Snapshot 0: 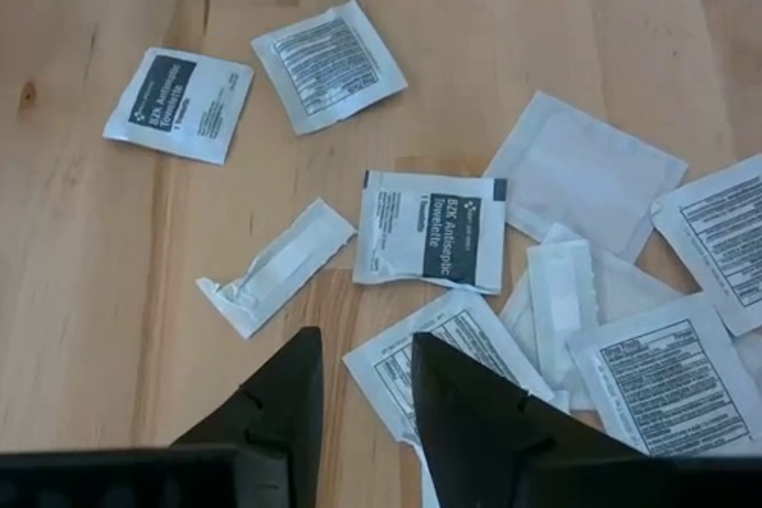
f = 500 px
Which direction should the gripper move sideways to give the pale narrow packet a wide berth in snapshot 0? right
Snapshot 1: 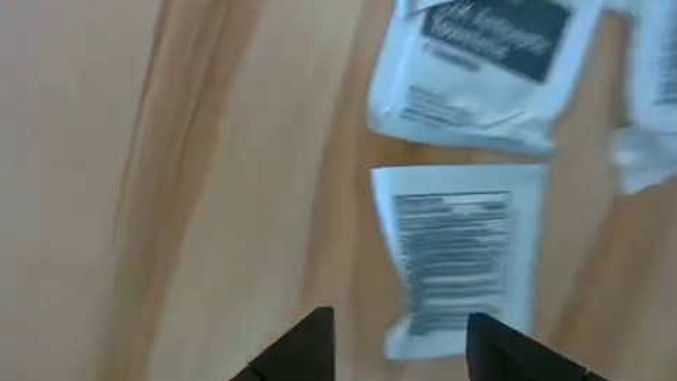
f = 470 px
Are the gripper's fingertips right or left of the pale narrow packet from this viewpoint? left
